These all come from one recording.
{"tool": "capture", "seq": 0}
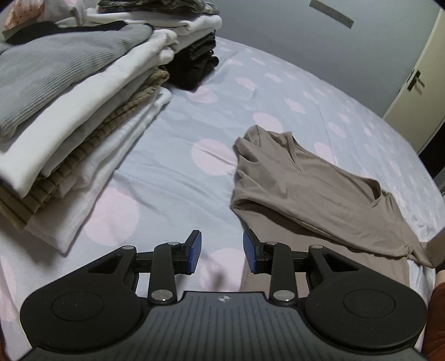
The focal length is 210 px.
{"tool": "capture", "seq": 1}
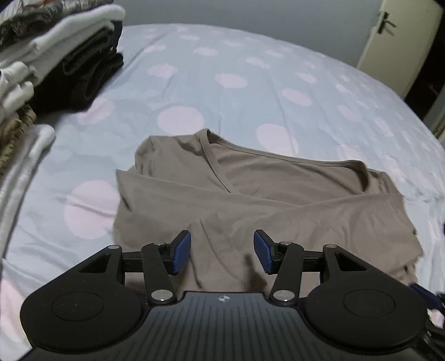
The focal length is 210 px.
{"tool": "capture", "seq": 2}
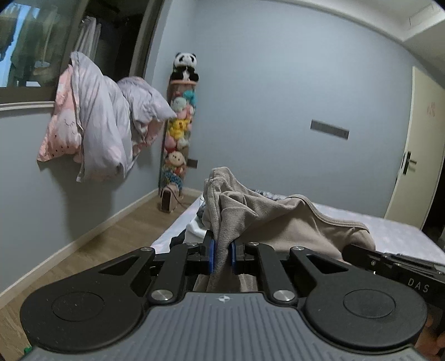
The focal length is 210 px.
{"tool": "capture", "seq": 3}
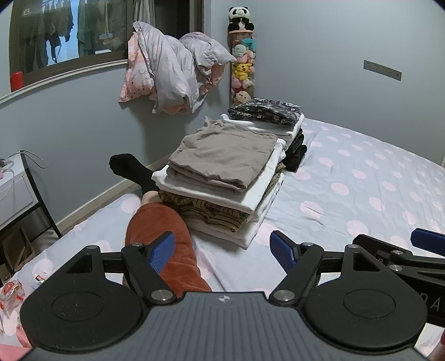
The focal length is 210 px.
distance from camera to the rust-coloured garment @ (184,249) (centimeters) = 38.6
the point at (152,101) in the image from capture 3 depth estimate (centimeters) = 144.3
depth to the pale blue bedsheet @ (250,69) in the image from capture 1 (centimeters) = 46.1
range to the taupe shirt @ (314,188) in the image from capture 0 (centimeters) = 33.0
